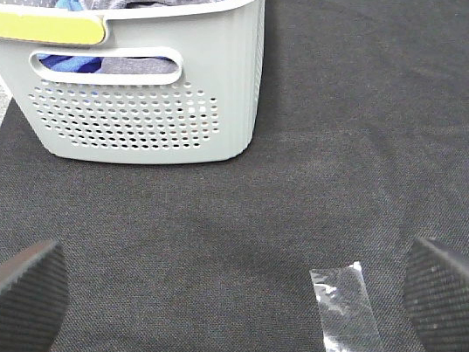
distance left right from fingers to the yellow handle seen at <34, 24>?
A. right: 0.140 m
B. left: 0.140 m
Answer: B
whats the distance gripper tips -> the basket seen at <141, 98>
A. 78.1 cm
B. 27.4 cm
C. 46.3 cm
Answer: B
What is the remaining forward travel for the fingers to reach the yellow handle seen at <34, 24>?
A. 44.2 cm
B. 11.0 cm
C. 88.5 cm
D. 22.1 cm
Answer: D
